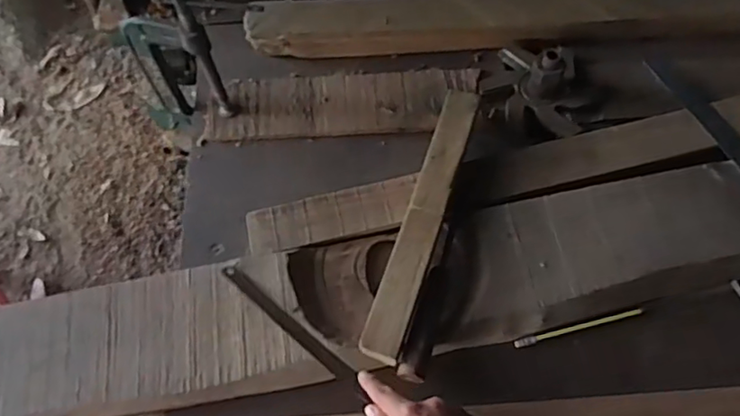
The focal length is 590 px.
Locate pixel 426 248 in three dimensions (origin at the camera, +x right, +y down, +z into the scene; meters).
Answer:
(0.057, 0.041, 0.583)

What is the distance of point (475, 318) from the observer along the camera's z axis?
583 mm

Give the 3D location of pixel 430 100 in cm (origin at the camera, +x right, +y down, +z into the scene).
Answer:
(7.5, -13.2, 71.5)

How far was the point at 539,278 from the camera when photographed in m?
0.595

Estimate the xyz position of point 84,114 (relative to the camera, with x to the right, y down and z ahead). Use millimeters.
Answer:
(-820, -269, 1735)

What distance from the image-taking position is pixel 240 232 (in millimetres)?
664

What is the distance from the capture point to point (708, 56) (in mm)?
736

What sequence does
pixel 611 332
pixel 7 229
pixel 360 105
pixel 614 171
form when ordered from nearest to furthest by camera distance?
pixel 611 332, pixel 614 171, pixel 360 105, pixel 7 229

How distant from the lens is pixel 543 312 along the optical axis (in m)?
0.583

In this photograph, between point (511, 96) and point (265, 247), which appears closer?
point (265, 247)

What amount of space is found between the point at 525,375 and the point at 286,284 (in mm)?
255

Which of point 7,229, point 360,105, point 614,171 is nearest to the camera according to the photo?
point 614,171

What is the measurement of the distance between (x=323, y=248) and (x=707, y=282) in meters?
0.405

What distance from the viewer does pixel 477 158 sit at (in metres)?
0.670

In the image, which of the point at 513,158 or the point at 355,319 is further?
the point at 513,158

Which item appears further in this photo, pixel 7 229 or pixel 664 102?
pixel 7 229

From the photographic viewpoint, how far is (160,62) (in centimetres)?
66.5

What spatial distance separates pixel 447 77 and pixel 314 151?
191 mm

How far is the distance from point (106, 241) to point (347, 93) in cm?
109.3

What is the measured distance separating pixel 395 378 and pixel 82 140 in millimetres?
1456

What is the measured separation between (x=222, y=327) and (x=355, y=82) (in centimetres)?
33.8

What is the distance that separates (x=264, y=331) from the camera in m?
0.584

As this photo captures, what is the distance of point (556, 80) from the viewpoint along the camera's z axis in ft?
2.199
